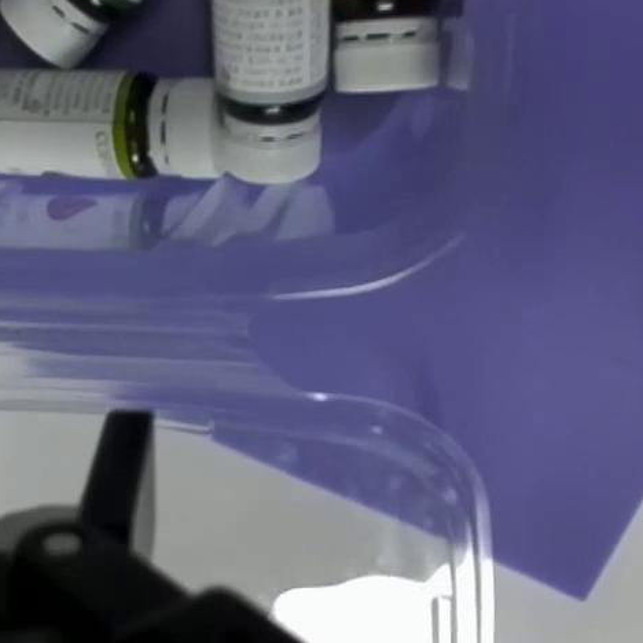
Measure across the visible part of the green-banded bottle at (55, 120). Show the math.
Real span ≈ 2.3 cm
Opposite edges: (54, 175), (56, 71)
Span in the image = √((56 − 54)² + (175 − 71)²) = 104 px
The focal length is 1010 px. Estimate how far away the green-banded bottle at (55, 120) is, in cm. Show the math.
Depth = focal length × real span / span in the image = 1010 × 2.3 / 104 = 22.3 cm
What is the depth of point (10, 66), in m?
0.241
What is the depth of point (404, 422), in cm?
24.9
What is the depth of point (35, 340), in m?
0.271
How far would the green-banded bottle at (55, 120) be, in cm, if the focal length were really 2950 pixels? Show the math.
Depth = focal length × real span / span in the image = 2950 × 2.3 / 104 = 65.2 cm
